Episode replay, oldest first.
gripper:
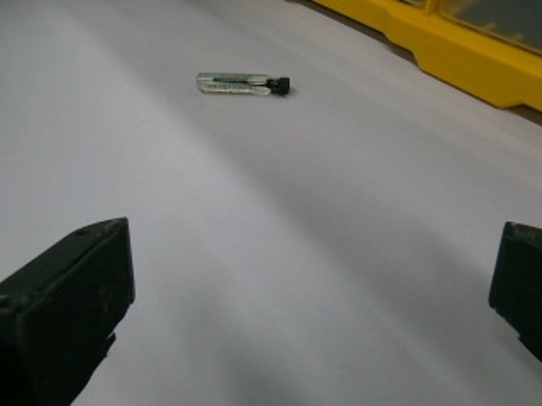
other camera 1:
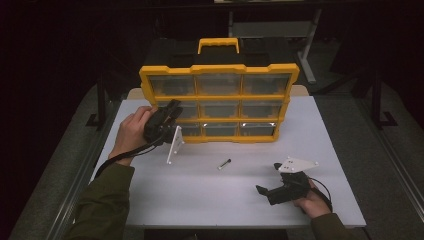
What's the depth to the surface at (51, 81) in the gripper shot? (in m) Approx. 0.232 metres
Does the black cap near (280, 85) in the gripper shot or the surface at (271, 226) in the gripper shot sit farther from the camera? The black cap near (280, 85) in the gripper shot
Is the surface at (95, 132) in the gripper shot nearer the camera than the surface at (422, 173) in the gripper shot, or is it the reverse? The surface at (422, 173) in the gripper shot
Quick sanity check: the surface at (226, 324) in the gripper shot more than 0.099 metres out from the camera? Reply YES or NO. YES
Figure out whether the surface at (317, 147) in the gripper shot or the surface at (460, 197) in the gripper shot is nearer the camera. The surface at (460, 197) in the gripper shot
